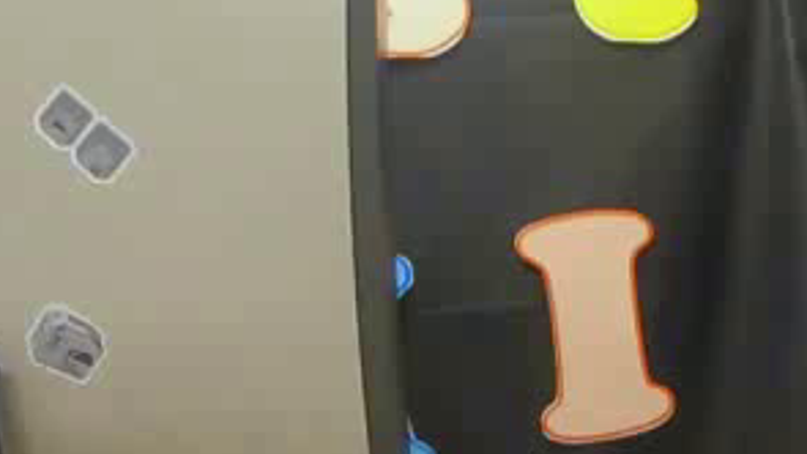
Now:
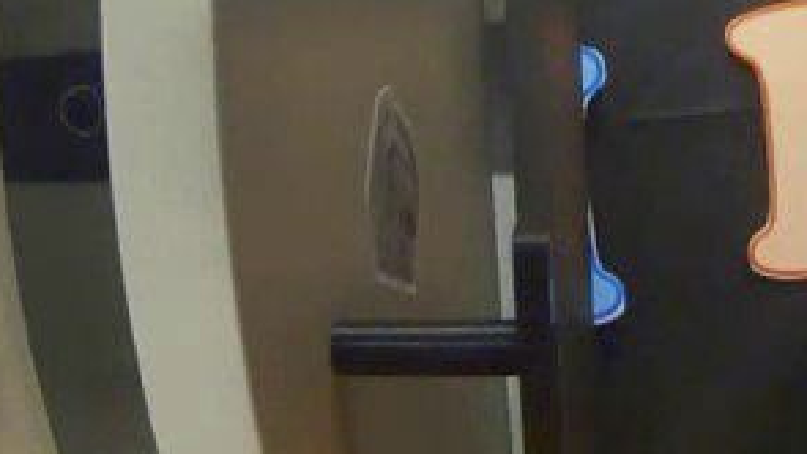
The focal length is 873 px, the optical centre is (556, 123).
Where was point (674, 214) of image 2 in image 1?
[477, 391]
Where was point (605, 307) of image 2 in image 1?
out of view
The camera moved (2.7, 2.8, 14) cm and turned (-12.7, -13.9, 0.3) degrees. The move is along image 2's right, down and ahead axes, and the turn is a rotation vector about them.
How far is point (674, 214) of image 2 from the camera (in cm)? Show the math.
In image 1: (477, 391)
Lens distortion: too large to triangulate
Estimated depth: about 87.0 cm
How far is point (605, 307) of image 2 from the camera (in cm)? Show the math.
In image 1: out of view, so can't triangulate
Estimated depth: about 81.5 cm
